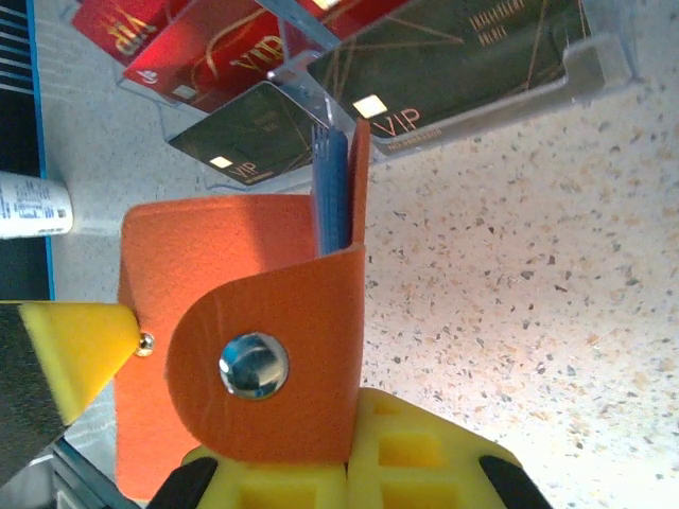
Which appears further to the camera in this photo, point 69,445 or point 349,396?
point 69,445

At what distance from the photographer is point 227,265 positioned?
0.14 metres

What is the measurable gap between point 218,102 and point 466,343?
0.17m

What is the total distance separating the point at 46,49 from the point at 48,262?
0.29 meters

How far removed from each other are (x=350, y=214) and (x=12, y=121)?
715 millimetres

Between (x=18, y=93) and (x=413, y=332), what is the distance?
703 millimetres

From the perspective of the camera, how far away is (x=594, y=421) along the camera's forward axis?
0.14 metres

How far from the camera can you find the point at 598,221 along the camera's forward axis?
0.442ft

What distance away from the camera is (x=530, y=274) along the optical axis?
15.0 cm

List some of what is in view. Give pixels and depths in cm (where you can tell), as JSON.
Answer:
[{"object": "upright orange card holder", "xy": [245, 319], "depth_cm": 6.2}, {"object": "clear rack", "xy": [606, 57]}]

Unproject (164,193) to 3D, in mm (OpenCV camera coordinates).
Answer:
(-141, -52, 332)

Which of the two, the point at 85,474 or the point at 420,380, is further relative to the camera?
the point at 85,474

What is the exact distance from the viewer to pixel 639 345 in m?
0.13

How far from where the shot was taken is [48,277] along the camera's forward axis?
2.014 feet

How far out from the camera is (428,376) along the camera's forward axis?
0.593ft

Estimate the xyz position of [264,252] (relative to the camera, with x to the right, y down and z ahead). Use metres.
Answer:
(-0.025, -0.002, 0.138)

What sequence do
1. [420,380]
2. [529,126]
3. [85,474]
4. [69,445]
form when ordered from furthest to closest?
[69,445]
[85,474]
[420,380]
[529,126]

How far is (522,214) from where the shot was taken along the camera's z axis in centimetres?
15.1
